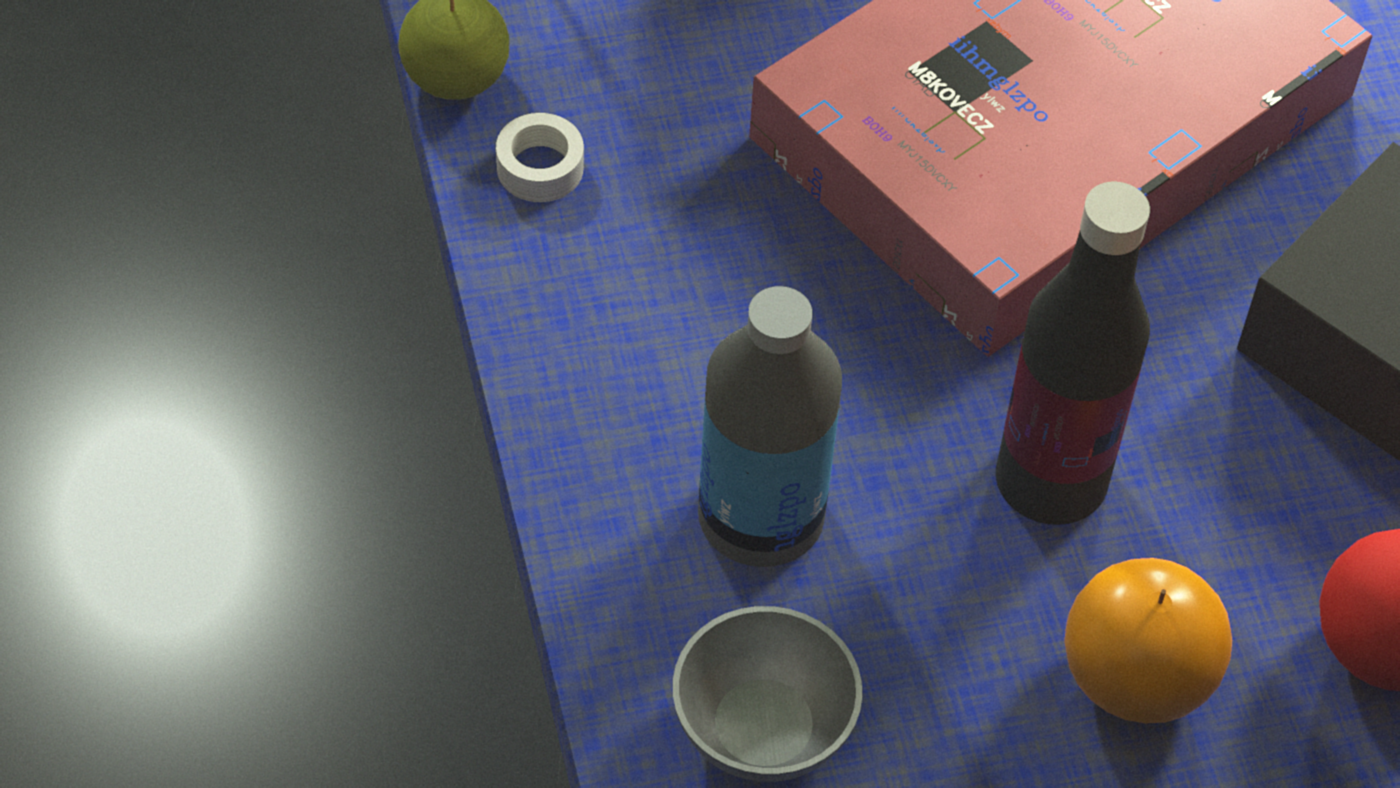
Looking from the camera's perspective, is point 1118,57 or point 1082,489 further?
point 1118,57

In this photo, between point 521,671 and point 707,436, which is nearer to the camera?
point 707,436

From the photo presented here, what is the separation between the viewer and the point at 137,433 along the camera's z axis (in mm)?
2469

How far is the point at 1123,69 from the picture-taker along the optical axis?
1.658 meters

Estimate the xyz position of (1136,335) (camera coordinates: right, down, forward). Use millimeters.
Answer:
(211, -28, 1436)

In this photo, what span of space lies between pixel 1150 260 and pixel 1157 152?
0.208 ft

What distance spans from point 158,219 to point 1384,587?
141.9 centimetres

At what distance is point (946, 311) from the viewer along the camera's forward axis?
1.619 metres

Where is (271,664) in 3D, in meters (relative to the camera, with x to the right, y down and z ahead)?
(-0.338, 0.214, 2.351)

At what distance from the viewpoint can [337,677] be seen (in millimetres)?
2346

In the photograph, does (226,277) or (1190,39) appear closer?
(1190,39)

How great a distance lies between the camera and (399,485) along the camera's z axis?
2449 millimetres

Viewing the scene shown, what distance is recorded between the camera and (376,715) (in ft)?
7.640

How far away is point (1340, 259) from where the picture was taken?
5.160 feet

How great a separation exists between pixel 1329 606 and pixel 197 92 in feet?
4.832

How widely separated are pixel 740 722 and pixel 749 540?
3.76 inches

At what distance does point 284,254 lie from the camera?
8.458ft

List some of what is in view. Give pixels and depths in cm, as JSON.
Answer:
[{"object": "bowl", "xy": [767, 693], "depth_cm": 148.6}, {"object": "box", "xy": [1038, 123], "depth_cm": 163.4}]
